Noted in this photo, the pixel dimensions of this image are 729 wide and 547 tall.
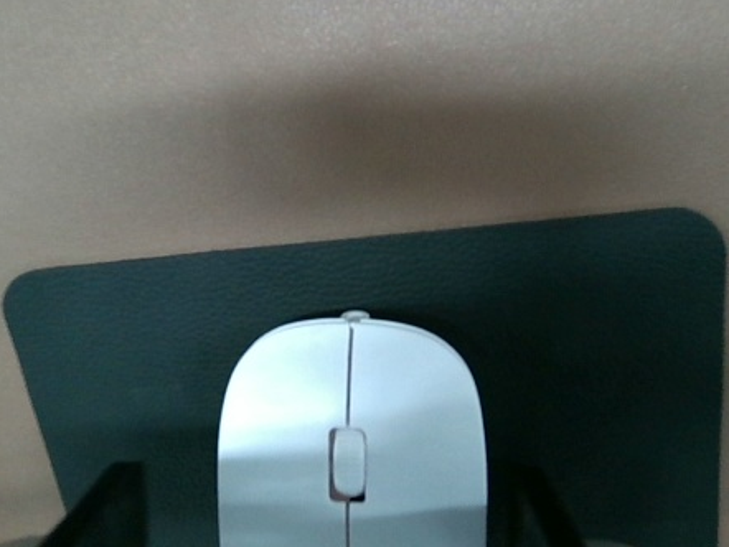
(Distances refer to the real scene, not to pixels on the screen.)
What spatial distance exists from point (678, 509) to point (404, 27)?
0.417 ft

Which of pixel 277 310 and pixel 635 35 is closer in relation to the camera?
pixel 635 35

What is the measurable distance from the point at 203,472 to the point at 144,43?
0.103 m

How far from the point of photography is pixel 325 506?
140 millimetres

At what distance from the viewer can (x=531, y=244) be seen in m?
0.135

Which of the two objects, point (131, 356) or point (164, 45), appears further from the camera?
point (131, 356)

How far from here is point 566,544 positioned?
0.386ft

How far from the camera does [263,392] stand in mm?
140

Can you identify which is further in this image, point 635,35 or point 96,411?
point 96,411

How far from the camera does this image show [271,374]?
0.139 metres

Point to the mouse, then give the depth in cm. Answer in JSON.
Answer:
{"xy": [350, 481], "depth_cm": 13.9}

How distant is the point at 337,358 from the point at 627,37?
8.7cm

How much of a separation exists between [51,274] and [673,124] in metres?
0.140

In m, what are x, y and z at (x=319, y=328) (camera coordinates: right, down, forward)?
(-0.010, 0.012, 0.139)

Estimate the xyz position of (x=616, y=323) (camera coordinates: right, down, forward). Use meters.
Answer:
(0.055, 0.011, 0.139)

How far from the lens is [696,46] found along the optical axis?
12.0cm

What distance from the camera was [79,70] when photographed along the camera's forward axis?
0.440 feet

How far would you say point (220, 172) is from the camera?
138 mm
